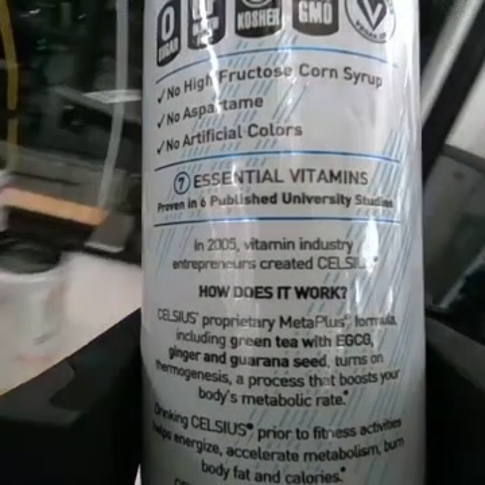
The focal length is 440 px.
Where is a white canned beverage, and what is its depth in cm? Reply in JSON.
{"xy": [278, 268], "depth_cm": 6.9}
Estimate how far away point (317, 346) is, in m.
0.068
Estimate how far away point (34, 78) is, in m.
2.438
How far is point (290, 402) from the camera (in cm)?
6.7
